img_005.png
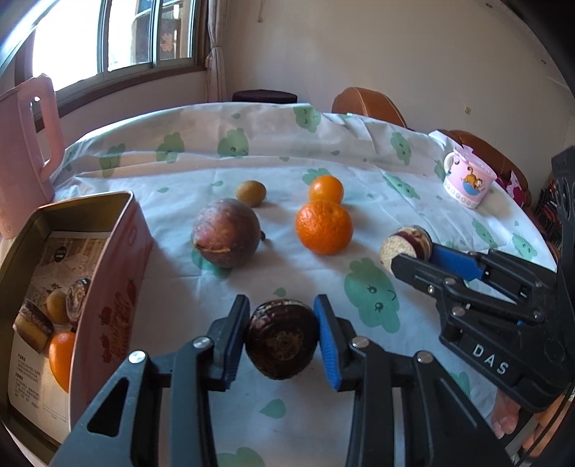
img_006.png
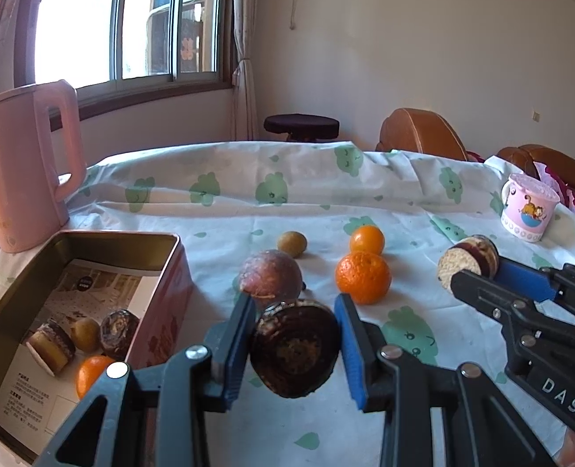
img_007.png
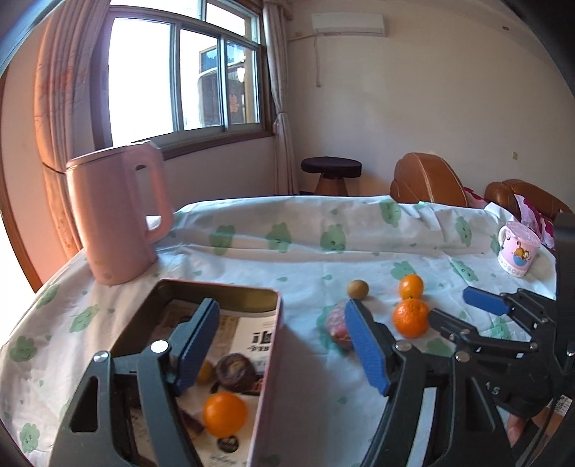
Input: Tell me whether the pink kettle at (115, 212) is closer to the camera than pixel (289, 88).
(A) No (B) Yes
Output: (B) Yes
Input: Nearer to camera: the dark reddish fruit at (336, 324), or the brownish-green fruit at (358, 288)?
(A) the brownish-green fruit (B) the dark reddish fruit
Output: (B) the dark reddish fruit
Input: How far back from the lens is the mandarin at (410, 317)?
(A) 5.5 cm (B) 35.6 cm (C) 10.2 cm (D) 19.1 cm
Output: (D) 19.1 cm
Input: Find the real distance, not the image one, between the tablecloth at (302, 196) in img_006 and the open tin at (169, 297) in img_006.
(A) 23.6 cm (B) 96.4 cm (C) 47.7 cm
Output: (A) 23.6 cm
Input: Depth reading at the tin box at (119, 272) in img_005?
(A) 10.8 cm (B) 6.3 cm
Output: (A) 10.8 cm
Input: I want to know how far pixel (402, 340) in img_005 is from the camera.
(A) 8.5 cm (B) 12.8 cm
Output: (B) 12.8 cm
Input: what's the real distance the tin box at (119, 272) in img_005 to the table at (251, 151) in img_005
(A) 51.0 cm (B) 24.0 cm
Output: (B) 24.0 cm
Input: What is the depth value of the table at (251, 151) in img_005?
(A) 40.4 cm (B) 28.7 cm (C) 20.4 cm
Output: (B) 28.7 cm
